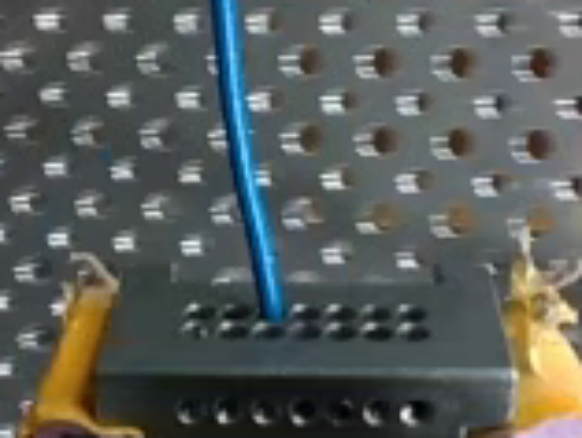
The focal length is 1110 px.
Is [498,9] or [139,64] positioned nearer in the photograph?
[498,9]

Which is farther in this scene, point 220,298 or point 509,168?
point 509,168

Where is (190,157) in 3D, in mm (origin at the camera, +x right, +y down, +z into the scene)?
(-27, -17, 302)

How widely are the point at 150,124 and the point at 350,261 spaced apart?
6.6cm

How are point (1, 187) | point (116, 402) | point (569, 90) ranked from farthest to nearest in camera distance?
point (1, 187) > point (569, 90) > point (116, 402)

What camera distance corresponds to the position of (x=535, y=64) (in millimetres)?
280

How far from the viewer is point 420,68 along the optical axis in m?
0.284

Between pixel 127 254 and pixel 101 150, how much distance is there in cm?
3.0

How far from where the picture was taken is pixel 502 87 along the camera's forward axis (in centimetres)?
27.9

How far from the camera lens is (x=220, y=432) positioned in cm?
11.3

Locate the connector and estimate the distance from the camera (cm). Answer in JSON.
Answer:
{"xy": [298, 361], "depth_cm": 11.2}

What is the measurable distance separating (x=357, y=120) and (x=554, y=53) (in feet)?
0.170

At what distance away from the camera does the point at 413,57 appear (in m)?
0.284

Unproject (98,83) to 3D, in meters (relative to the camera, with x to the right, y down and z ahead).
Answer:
(-0.053, -0.037, 0.305)

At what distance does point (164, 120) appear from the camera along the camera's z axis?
0.302 meters

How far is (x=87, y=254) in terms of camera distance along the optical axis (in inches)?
12.33

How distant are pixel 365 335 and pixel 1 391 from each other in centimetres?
23.3

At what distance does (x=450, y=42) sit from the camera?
0.922ft
